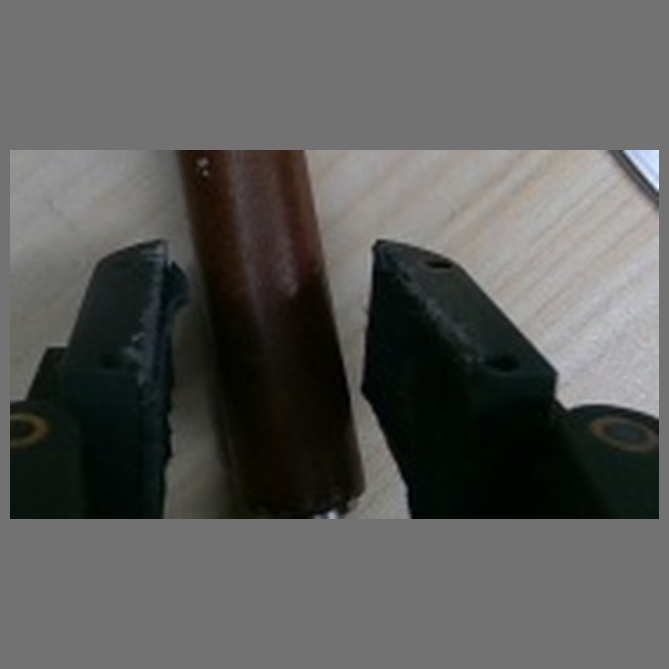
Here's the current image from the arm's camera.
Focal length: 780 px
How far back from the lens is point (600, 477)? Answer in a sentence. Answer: The distance from the camera to point (600, 477) comes out to 68 millimeters.
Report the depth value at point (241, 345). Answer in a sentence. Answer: Along the camera's viewing axis, point (241, 345) is 91 millimeters out.
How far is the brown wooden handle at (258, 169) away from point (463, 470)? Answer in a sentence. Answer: The distance from the brown wooden handle at (258, 169) to point (463, 470) is 51 millimeters.
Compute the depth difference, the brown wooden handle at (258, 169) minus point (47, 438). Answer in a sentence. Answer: Measured from the camera, the brown wooden handle at (258, 169) sits behind point (47, 438) by 40 millimeters.
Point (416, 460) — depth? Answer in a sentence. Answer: Point (416, 460) is at a depth of 87 millimeters.
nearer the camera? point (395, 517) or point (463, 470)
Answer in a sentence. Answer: Comparing point (395, 517) with point (463, 470), the nearer to the camera is point (463, 470).
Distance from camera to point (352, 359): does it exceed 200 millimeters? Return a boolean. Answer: False
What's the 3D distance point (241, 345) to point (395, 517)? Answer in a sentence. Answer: In the real scene, point (241, 345) and point (395, 517) are separated by 45 millimeters, point to point.
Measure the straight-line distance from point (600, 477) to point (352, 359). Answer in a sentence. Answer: Point (600, 477) and point (352, 359) are 48 millimeters apart.
